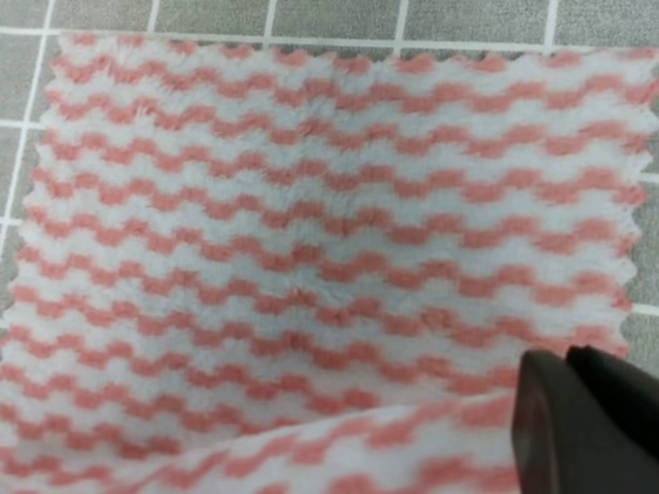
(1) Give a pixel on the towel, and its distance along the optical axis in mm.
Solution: (x=310, y=206), 211 millimeters
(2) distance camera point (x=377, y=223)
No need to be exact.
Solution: Roughly 204 millimeters.
